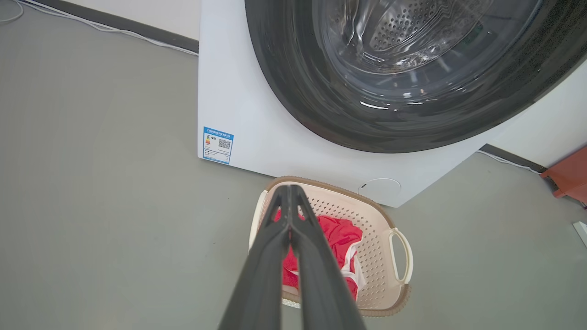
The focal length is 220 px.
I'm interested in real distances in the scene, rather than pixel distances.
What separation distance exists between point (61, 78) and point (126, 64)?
0.213 m

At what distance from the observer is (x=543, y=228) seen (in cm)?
101.3

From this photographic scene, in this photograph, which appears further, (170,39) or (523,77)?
(170,39)

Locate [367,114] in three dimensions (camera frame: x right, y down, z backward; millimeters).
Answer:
(147, -121, -447)

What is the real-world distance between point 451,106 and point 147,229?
663mm

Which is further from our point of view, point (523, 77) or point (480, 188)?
point (480, 188)

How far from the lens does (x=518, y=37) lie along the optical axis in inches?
12.86

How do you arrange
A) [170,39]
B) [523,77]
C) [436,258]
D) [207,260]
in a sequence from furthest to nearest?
1. [170,39]
2. [436,258]
3. [207,260]
4. [523,77]

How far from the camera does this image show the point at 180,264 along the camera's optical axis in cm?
46.7

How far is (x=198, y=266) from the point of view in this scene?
18.73 inches

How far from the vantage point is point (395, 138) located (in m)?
0.471

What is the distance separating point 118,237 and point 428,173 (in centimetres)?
75.2

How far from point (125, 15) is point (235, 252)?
1.244 m

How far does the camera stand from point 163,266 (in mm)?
453

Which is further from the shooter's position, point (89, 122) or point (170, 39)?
point (170, 39)

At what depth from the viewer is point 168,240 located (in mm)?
490

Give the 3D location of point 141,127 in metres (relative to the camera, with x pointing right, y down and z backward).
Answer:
(-0.449, -0.143, -0.664)

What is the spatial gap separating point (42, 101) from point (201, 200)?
55.3 cm

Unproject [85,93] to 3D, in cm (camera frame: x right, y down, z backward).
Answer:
(-63.8, -25.2, -67.5)

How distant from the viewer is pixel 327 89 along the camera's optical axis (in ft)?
1.366

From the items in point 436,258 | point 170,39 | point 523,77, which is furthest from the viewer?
point 170,39

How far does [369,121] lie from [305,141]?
6.16 inches

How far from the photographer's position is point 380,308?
42.6cm
